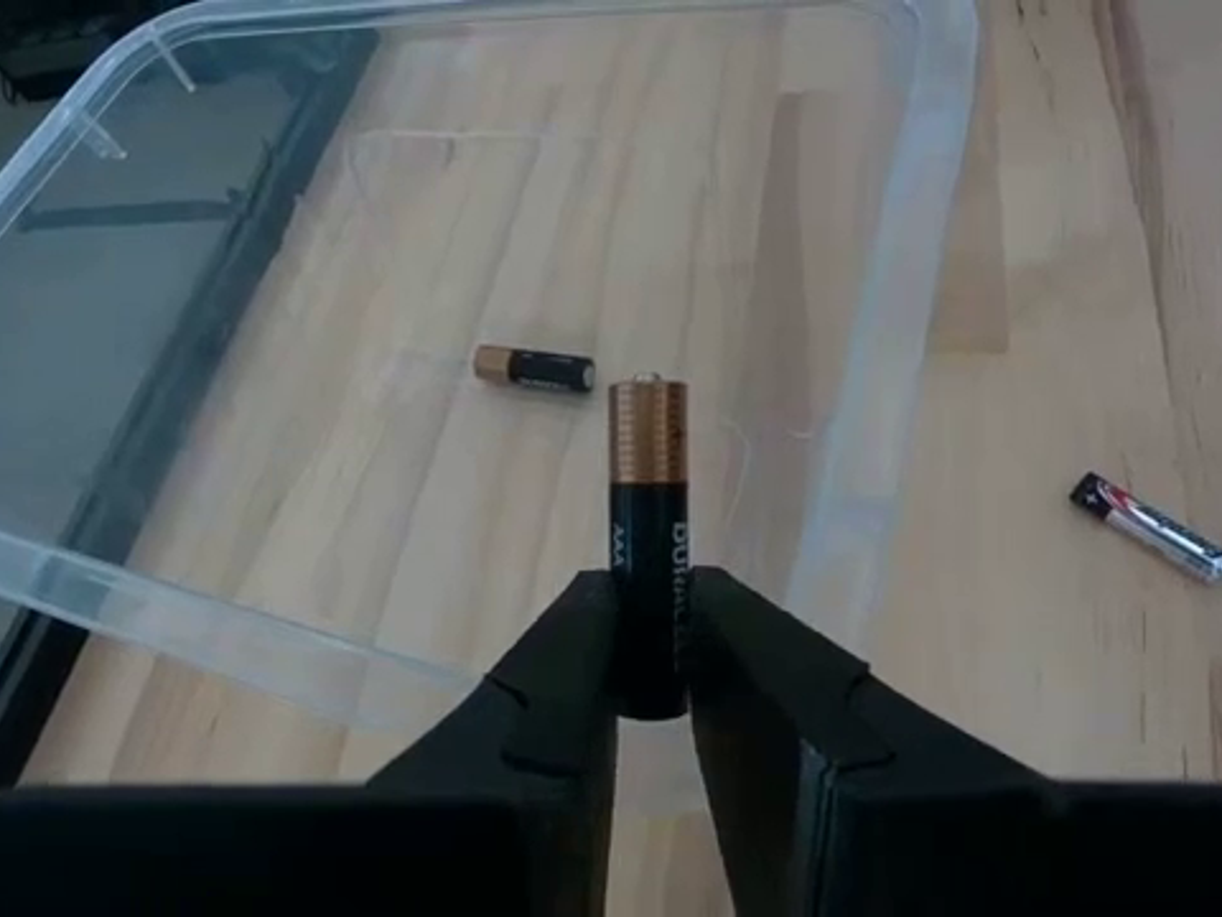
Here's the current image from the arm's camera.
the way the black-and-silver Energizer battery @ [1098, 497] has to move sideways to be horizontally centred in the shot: left.
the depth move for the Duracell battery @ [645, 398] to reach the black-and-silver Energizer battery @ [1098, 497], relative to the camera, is farther
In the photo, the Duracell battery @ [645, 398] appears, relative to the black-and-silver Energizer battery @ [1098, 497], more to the left.
